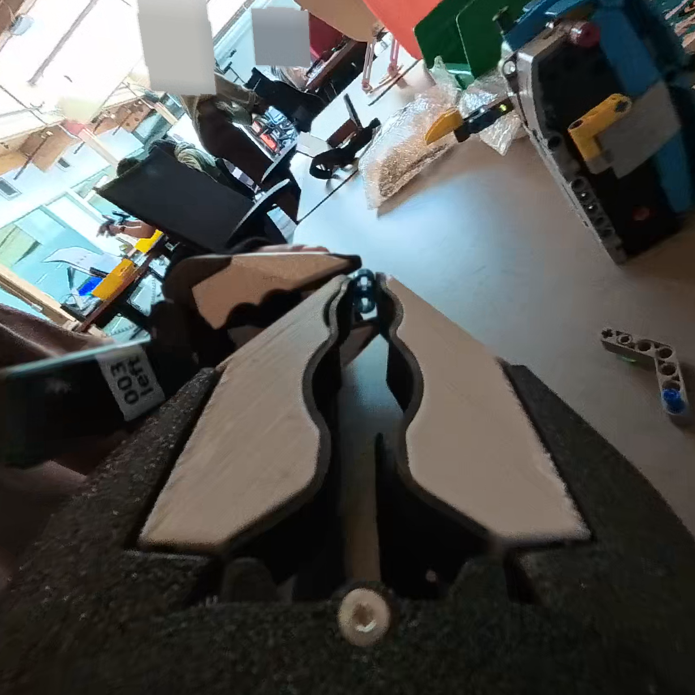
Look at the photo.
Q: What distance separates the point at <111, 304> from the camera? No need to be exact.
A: Roughly 330 cm from the viewpoint.
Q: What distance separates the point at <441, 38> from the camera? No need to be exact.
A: Roughly 60 cm from the viewpoint.
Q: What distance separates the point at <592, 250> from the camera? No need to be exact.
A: Roughly 25 cm from the viewpoint.
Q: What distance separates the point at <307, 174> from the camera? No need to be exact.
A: Roughly 104 cm from the viewpoint.
